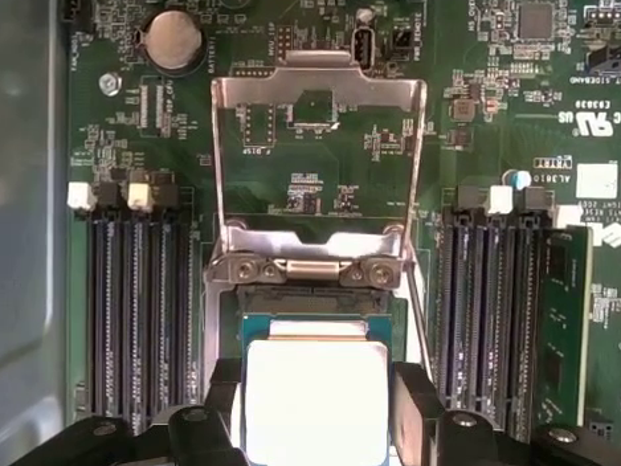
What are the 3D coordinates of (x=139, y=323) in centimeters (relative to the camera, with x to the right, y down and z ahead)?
(-6.0, 3.2, 18.2)

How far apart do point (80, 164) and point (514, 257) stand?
0.153 m

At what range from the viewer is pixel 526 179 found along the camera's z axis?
174 millimetres

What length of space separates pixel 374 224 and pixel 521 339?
6.2 centimetres

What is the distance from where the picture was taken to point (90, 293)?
18.0 centimetres

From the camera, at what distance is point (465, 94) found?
17.8 cm

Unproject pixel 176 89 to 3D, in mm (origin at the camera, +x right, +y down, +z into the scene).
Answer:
(-47, -51, 180)

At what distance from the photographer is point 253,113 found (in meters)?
0.180

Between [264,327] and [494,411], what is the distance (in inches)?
3.43

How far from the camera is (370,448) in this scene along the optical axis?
15.3 centimetres

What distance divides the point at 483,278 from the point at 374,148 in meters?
0.057

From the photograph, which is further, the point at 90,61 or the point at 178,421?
the point at 90,61

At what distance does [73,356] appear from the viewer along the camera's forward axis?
18.4 centimetres

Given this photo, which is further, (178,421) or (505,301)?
(505,301)

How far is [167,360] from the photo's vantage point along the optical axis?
0.184 meters

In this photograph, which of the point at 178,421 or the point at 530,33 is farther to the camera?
the point at 530,33

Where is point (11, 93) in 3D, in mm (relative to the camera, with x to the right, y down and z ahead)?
(-91, -43, 152)

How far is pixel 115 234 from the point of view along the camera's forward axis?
0.178 meters

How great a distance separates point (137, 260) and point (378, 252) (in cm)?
8.3

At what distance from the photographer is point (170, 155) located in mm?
181

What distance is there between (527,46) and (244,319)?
12.9 centimetres
